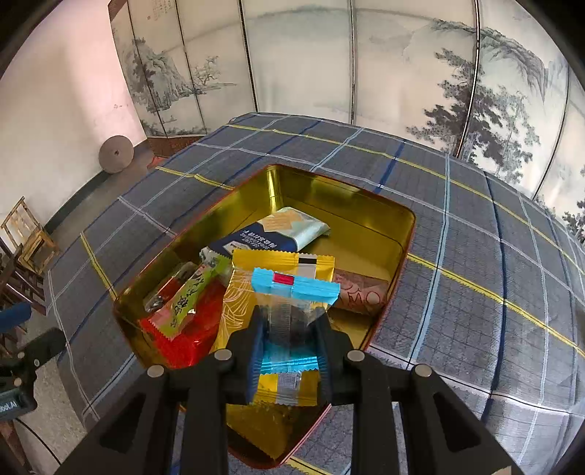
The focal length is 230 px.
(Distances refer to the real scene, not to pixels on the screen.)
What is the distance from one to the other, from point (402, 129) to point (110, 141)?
9.199ft

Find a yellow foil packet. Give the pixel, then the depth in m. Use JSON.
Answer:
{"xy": [282, 265], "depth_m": 0.160}

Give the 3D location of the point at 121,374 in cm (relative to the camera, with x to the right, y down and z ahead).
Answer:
(-16.1, 11.8, 14.8)

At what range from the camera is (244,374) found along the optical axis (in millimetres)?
70

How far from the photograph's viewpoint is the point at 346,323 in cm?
17.6

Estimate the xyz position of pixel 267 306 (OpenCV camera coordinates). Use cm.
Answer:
(-1.0, 2.5, 10.3)

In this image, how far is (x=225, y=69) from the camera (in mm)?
868

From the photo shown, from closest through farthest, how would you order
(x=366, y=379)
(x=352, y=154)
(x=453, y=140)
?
(x=366, y=379)
(x=352, y=154)
(x=453, y=140)

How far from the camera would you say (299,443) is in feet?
0.28

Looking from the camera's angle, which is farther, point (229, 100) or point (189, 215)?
point (229, 100)

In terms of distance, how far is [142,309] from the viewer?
17.3 cm

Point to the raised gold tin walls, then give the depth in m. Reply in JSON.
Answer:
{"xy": [329, 194], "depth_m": 0.238}

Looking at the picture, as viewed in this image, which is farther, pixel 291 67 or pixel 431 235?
pixel 291 67

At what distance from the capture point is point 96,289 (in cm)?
21.3

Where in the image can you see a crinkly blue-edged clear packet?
(294, 289)

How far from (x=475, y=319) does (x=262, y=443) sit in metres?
0.21

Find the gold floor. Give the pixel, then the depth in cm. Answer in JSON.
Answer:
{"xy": [362, 238], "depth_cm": 23.3}

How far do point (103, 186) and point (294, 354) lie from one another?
114.52 inches

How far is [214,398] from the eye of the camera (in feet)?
0.18

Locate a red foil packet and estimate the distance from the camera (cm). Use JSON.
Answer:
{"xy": [183, 336], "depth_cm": 12.9}

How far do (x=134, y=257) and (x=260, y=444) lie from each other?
0.26m

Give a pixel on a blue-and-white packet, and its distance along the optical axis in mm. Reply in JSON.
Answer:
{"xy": [282, 230], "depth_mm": 212}

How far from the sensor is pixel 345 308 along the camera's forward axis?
17.1cm
